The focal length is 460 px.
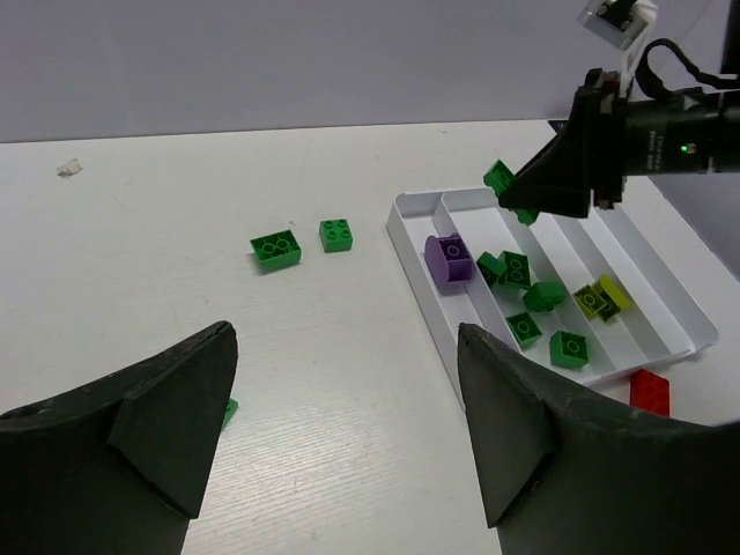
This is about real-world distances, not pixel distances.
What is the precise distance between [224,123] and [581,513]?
622mm

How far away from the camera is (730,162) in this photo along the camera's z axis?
1.017ft

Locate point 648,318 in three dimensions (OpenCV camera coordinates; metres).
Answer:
(0.328, 0.042, 0.514)

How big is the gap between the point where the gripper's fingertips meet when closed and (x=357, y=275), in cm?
36.7

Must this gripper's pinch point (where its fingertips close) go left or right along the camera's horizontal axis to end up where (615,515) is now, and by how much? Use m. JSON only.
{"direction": "right", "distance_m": 0.039}

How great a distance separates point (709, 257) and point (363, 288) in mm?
520

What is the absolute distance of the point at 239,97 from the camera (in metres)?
0.574

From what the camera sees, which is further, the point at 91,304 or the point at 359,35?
the point at 359,35

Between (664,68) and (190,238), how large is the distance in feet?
2.598

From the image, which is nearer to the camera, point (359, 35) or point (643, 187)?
point (359, 35)

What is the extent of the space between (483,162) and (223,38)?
38.7 cm

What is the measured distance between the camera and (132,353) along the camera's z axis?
421 millimetres

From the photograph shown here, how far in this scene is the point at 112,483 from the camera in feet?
0.255

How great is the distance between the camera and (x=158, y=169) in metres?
0.550

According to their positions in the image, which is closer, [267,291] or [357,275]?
[267,291]

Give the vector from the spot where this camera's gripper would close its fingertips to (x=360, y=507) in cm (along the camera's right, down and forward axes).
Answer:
(0.4, 17.4, 23.4)

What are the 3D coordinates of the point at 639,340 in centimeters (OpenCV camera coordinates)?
(32.7, 6.9, 52.7)

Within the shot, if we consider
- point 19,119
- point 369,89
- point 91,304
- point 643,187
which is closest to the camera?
point 91,304

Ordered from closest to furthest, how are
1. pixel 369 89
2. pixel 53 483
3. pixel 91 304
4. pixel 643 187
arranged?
1. pixel 53 483
2. pixel 91 304
3. pixel 369 89
4. pixel 643 187

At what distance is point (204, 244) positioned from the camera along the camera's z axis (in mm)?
502

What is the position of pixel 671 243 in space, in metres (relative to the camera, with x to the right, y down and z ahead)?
(0.447, -0.055, 0.648)

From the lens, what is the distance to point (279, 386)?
429 millimetres

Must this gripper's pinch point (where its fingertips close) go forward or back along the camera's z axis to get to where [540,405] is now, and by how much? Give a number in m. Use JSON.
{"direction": "back", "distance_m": 0.068}

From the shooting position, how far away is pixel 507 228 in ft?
1.960

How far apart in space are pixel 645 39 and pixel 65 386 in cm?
53.0

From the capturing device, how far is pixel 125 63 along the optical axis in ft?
1.637

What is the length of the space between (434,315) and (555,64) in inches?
18.56
